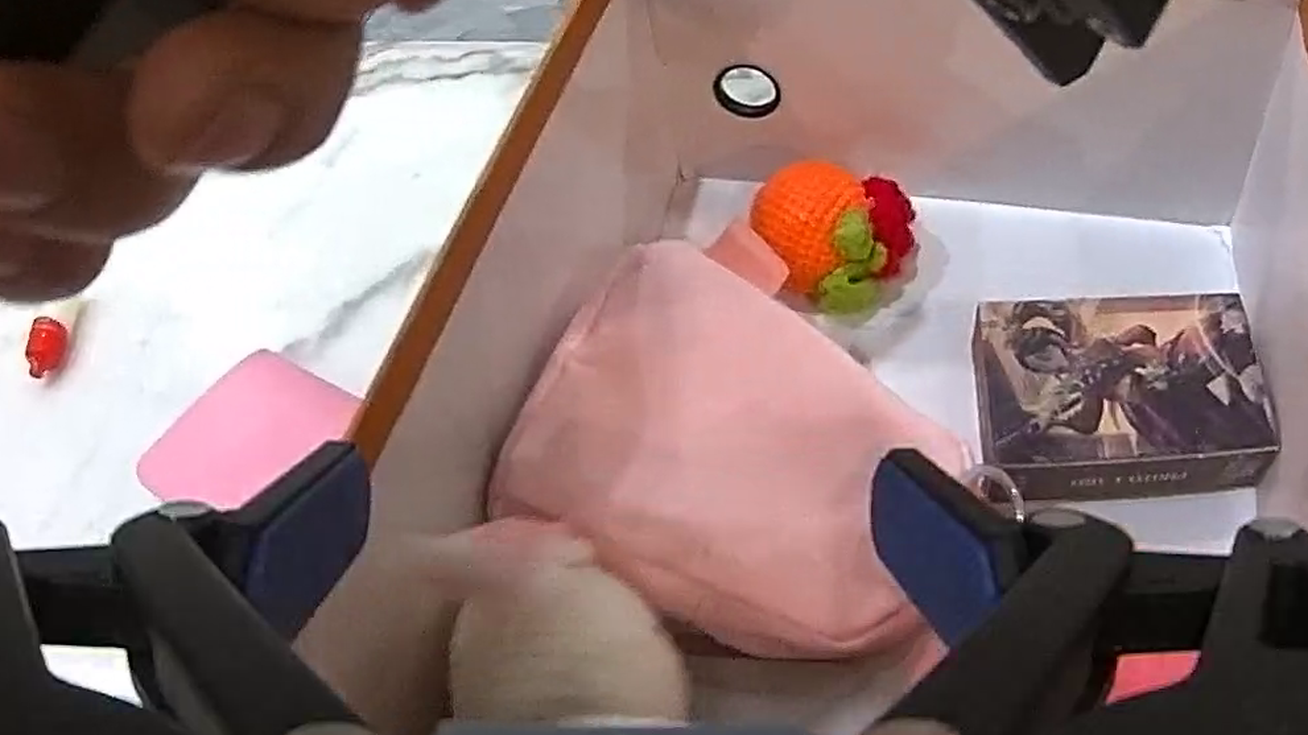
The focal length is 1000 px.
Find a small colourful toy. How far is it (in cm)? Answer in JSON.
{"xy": [842, 236], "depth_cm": 30.0}
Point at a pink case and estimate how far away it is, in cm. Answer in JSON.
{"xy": [263, 415], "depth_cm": 31.1}
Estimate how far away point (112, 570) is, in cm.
8.2
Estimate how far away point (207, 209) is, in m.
0.425
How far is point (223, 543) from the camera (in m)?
0.095
